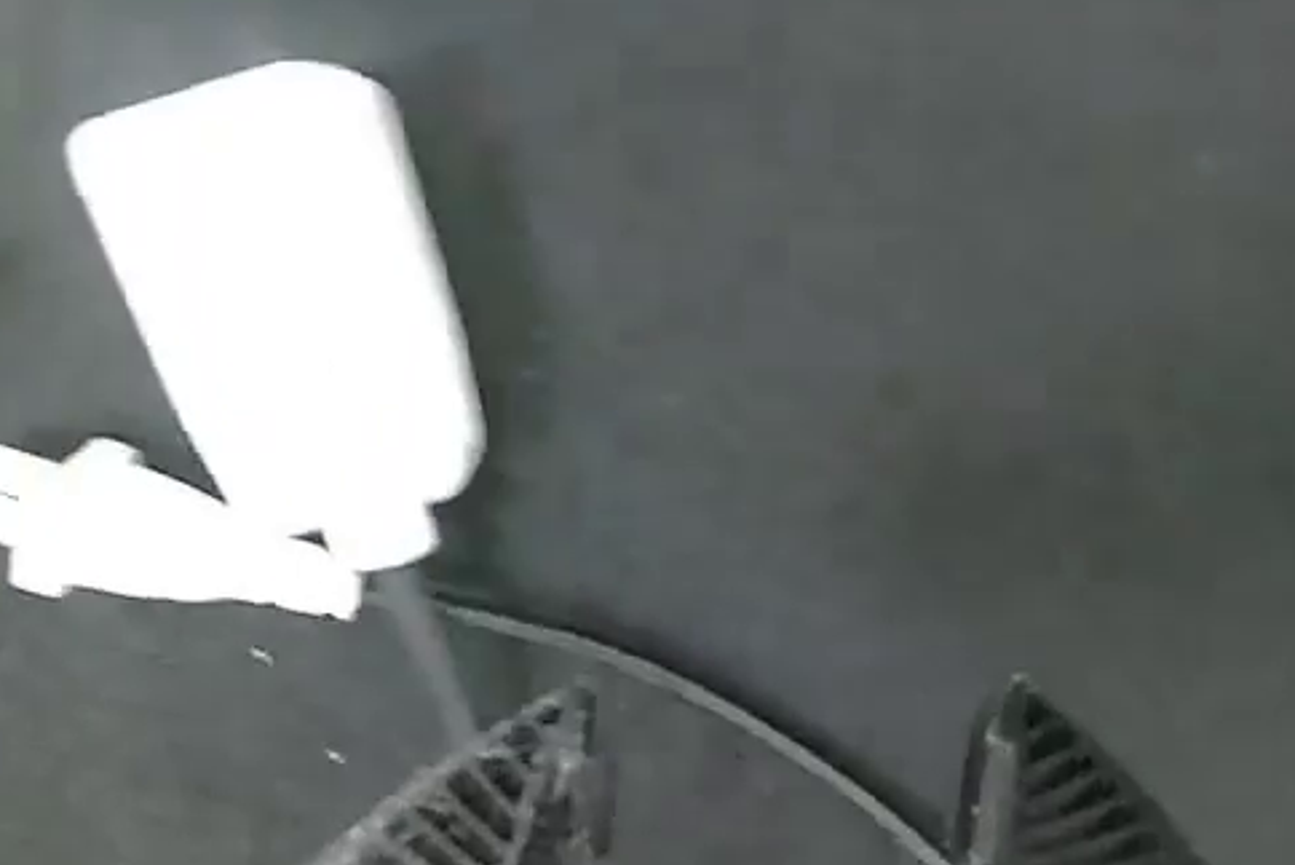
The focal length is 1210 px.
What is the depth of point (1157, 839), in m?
0.10
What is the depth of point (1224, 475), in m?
0.16
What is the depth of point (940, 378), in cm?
15.8
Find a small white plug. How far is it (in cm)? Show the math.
Location: (94, 520)
Edge pixels: (128, 596), (138, 455)
Size in the image = sqrt((138 - 128)**2 + (596 - 455)**2) = 141 px
Physical size ~ 1.8 cm
Distance from the camera = focal length * physical size / size in the image = 1210 * 1.8 / 141 = 15.4 cm
